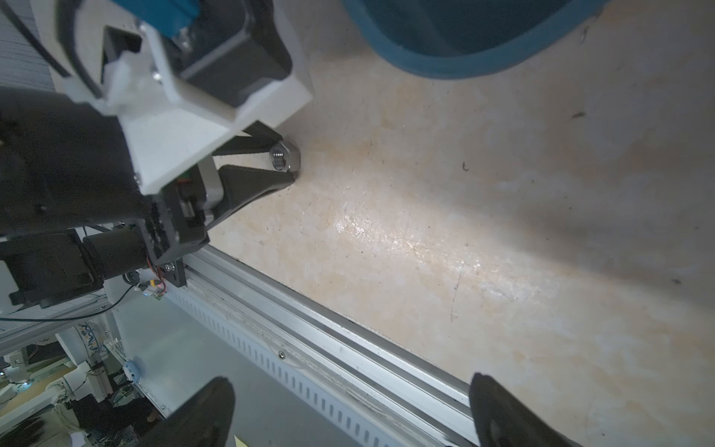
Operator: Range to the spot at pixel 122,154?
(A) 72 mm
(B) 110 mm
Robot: (B)
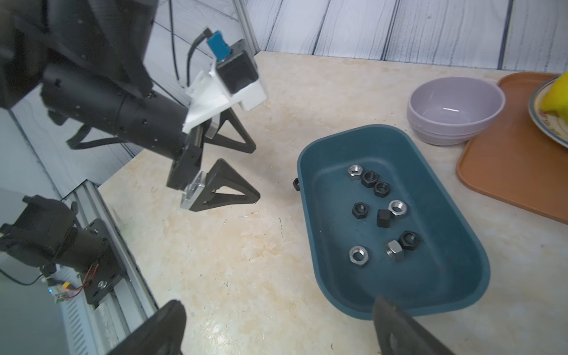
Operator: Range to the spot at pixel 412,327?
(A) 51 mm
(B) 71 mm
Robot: (B)
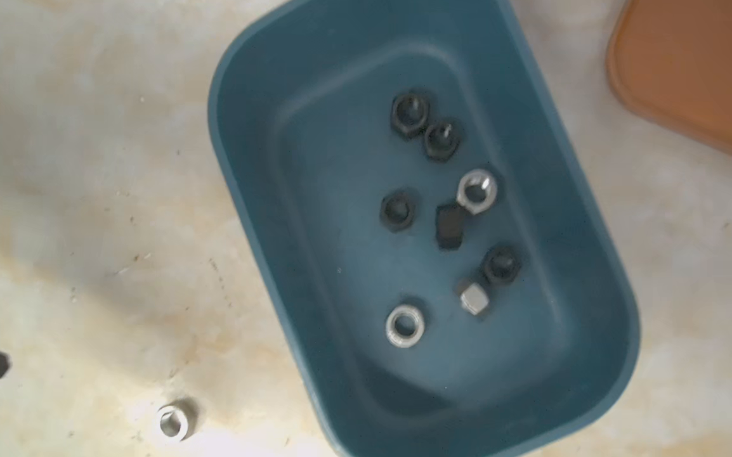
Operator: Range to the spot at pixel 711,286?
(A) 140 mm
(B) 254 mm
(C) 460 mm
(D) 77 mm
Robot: (B)
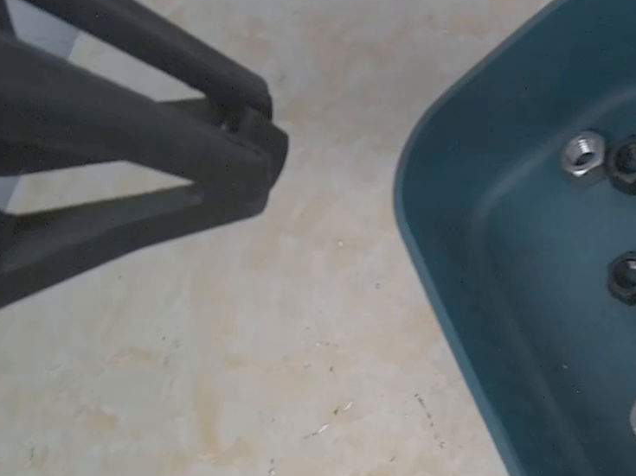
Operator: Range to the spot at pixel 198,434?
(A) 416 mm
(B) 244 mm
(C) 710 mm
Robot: (A)
